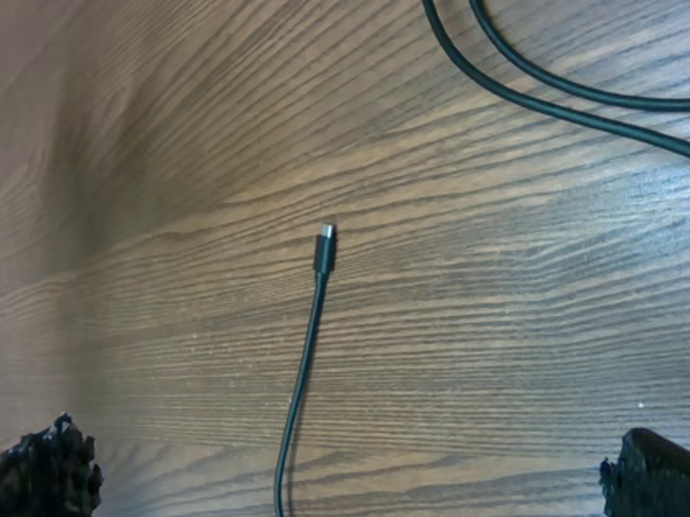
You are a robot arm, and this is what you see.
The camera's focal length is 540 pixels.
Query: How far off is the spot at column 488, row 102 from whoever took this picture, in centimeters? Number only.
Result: 23.4
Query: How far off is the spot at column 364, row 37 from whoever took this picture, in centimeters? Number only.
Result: 27.4
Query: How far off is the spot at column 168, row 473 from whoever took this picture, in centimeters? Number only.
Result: 41.9
